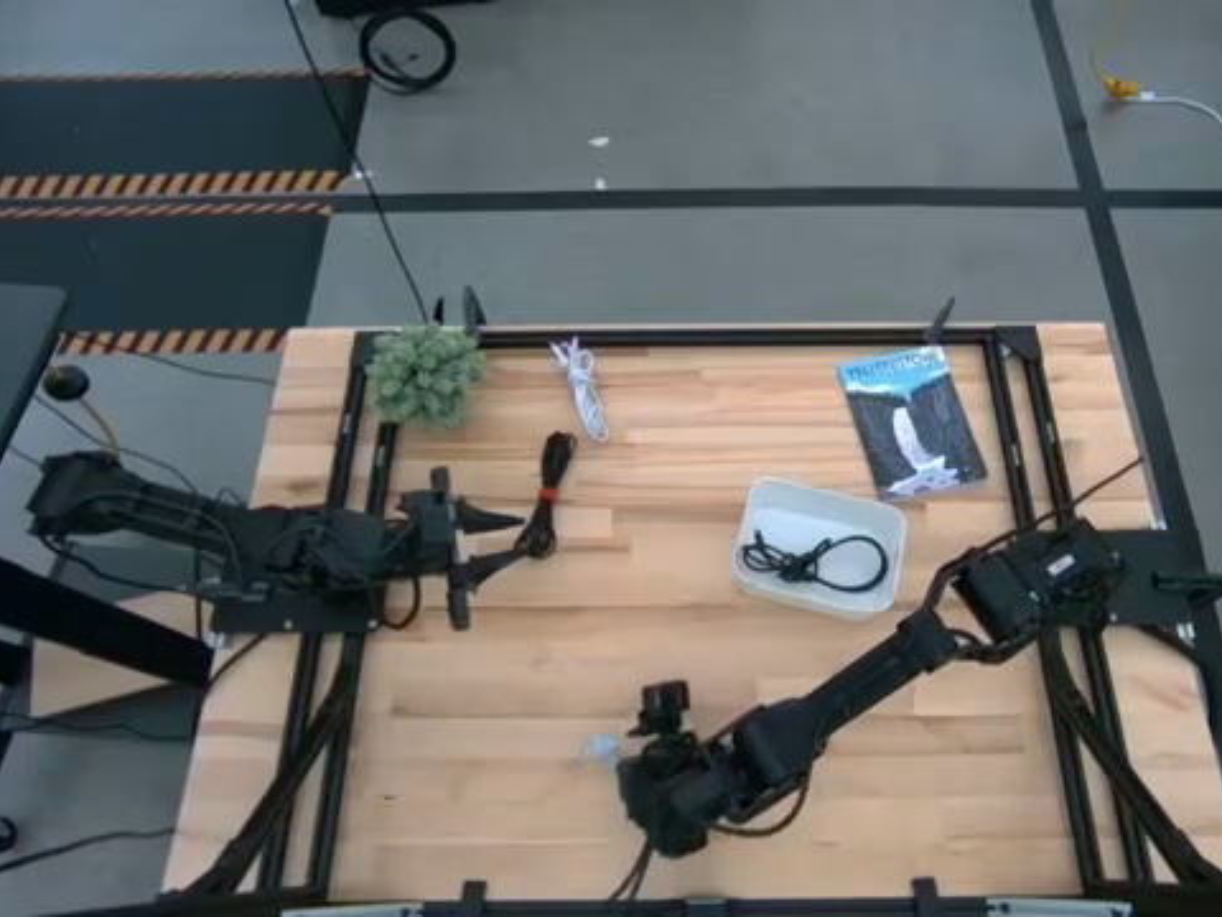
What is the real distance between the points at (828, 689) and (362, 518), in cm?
47.6
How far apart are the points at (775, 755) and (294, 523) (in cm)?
54.7
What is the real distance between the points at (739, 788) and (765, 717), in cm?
7.3
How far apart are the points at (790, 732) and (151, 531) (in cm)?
70.6
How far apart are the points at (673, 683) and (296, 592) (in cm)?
43.0
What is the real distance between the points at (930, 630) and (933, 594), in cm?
3.4
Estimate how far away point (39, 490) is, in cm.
84.2
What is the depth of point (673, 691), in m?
0.883
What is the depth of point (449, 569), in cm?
89.3
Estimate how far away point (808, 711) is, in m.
0.729
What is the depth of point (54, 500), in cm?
84.0
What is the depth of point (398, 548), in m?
0.868
